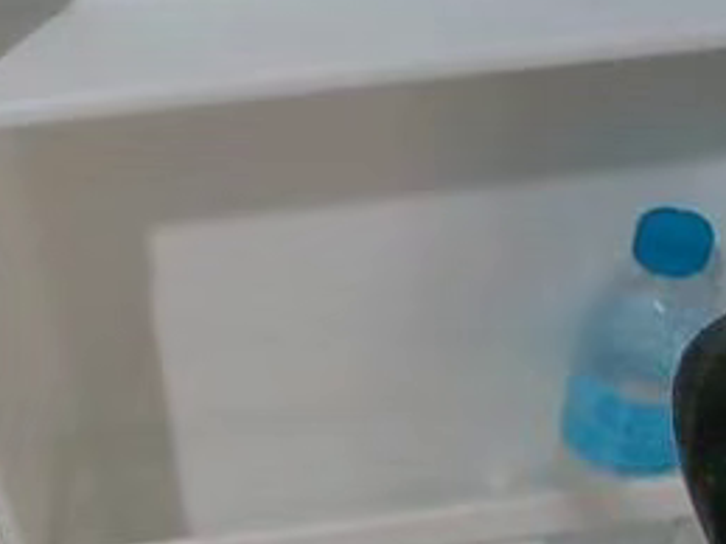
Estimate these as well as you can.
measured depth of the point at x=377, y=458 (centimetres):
56.9
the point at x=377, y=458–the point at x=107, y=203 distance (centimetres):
20.0
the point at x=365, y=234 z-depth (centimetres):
48.4
